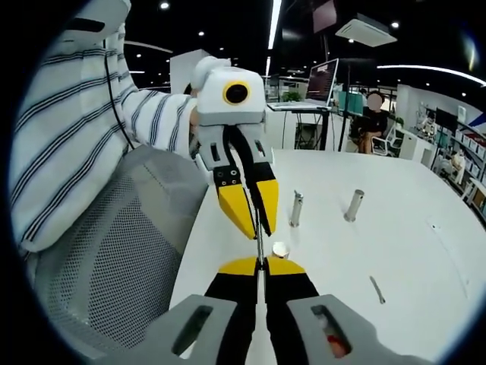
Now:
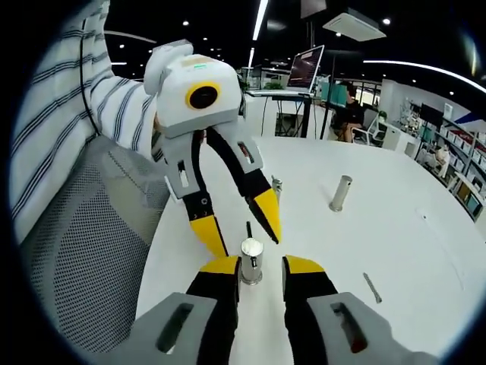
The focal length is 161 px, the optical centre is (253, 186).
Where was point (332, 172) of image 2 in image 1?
[346, 185]
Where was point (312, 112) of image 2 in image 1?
[330, 124]
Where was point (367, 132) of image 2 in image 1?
[385, 140]
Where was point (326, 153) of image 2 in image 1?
[343, 165]
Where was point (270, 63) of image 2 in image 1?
[287, 71]
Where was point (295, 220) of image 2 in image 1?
[312, 229]
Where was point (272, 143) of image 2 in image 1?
[292, 155]
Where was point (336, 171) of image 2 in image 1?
[350, 183]
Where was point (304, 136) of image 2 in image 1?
[323, 148]
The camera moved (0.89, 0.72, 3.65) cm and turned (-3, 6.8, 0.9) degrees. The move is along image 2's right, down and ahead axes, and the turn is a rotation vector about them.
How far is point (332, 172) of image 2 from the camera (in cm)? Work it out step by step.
In image 1: (346, 185)
Lens distortion: too large to triangulate
Estimated depth ≈ 37.8 cm
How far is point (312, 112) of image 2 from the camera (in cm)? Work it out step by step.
In image 1: (330, 124)
Lens distortion: too large to triangulate
Estimated depth ≈ 182.4 cm
